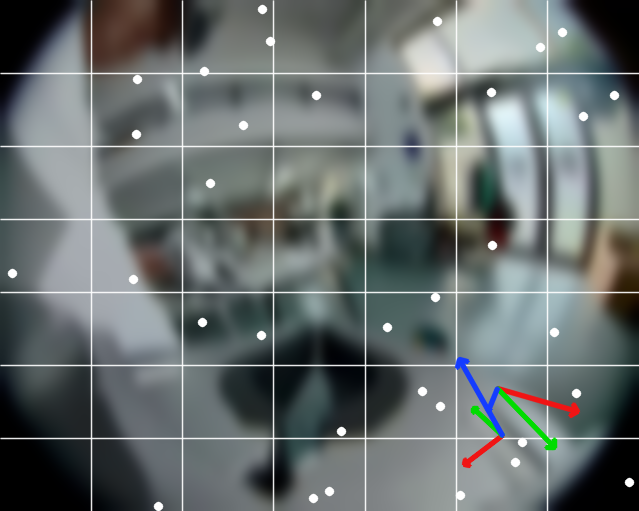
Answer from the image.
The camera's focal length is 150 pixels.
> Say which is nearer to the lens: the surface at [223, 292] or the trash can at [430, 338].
The surface at [223, 292]
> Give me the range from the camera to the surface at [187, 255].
About 0.7 feet
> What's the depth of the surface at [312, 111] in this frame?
About 6.4 feet
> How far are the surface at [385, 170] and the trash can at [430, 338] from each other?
About 10.3 feet
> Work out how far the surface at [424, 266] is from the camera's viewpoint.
About 6.3 feet
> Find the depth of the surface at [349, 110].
About 8.0 feet
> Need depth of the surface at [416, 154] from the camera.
About 6.9 feet
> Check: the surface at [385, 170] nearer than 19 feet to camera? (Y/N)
Y
